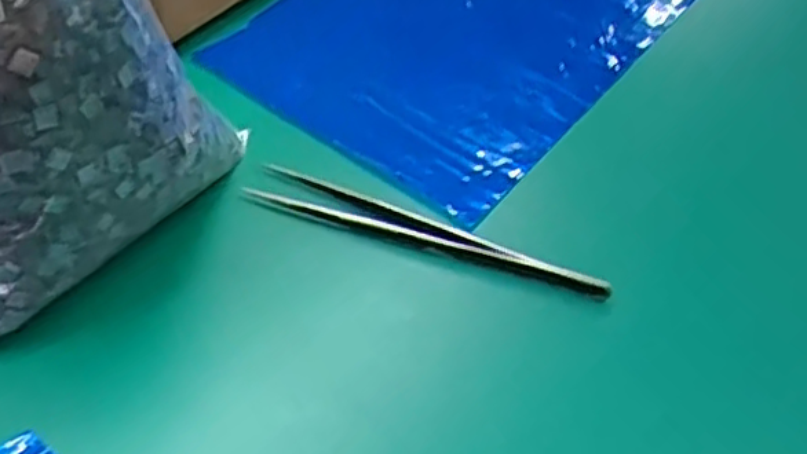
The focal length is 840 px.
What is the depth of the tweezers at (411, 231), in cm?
29.1
